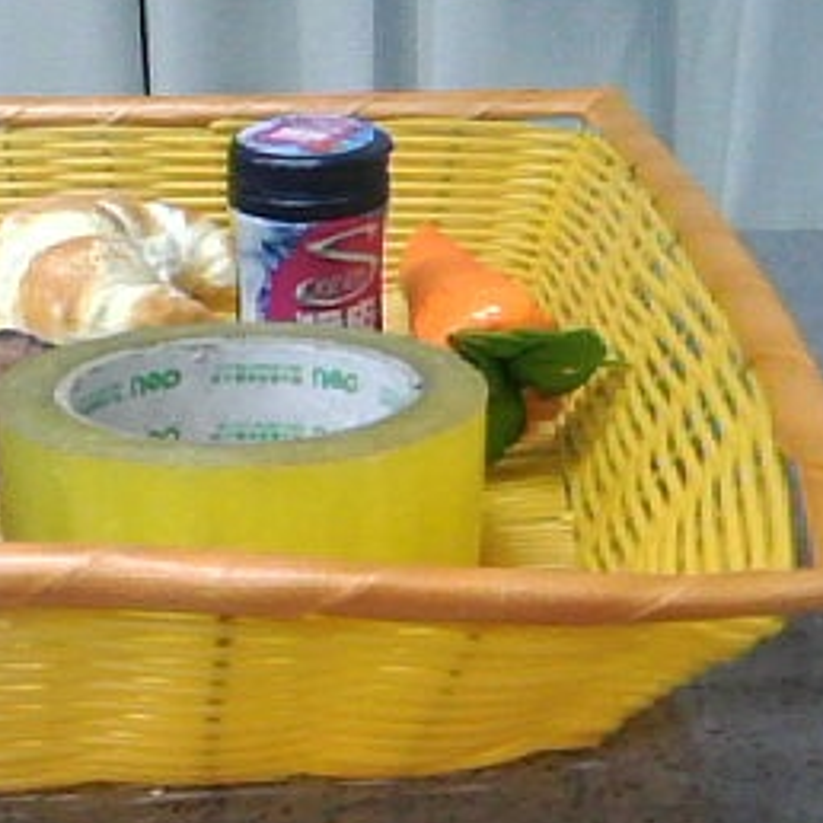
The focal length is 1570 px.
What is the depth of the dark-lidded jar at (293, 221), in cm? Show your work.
Real span ≈ 4.3 cm
Opposite edges: (237, 221), (384, 221)
Span in the image = 384 - 237 = 147 px
Depth = focal length × real span / span in the image = 1570 × 4.3 / 147 = 45.9 cm
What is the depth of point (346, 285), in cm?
46.6
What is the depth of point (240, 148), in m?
0.458
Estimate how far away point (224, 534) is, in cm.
30.6
